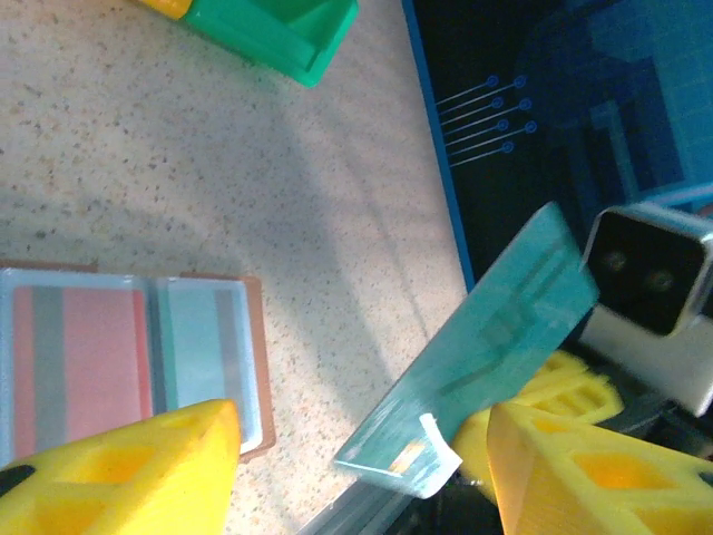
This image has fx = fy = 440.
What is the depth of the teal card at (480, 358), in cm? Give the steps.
True size ≈ 8.8 cm
Endpoints: (376, 484), (575, 245)
Apparent size = √((575 − 376)² + (484 − 245)²) = 311 px
Distance from the camera = focal length × true size ÷ apparent size = 440 × 8.8 ÷ 311 = 12.5 cm
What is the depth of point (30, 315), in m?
0.16
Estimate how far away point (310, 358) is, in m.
0.31
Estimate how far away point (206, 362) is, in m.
0.23
